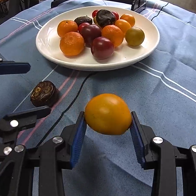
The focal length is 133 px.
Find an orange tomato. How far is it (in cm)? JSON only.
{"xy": [107, 114], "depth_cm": 10.1}
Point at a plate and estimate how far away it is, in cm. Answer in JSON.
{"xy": [146, 53], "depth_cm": 19.4}
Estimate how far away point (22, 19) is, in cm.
38.0
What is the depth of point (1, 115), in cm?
15.6
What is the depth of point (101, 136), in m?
0.147
